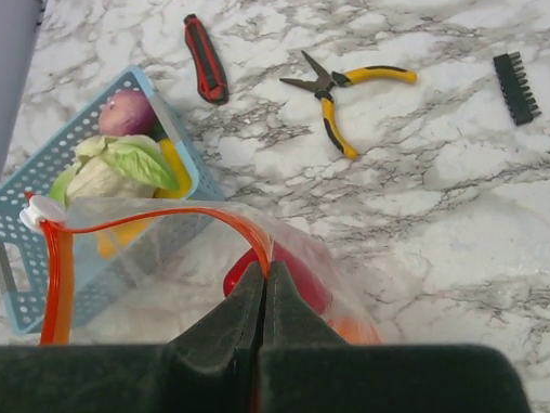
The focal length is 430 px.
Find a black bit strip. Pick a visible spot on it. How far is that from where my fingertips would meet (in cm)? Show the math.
Where the fingertips would meet: pixel (269, 273), depth ≈ 14.9 cm
Black bit strip: pixel (513, 87), depth ≈ 41.3 cm
Ahead = object depth - fingertip depth = 41.3 - 14.9 = 26.4 cm
Right of the fingertips ≈ 22.9 cm
Down from the fingertips ≈ -14.6 cm
Total distance = sqrt(ahead^2 + right^2 + down^2) = sqrt(26.4^2 + 22.9^2 + (-14.6)^2) = 37.9 cm
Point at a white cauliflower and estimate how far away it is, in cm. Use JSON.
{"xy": [116, 166], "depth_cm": 41.1}
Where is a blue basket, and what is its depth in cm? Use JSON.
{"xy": [13, 227], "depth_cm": 57.7}
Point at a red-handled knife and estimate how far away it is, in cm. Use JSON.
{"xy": [205, 57], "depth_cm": 56.2}
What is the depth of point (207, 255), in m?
0.511
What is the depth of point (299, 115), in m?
0.508
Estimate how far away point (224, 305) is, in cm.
10.5
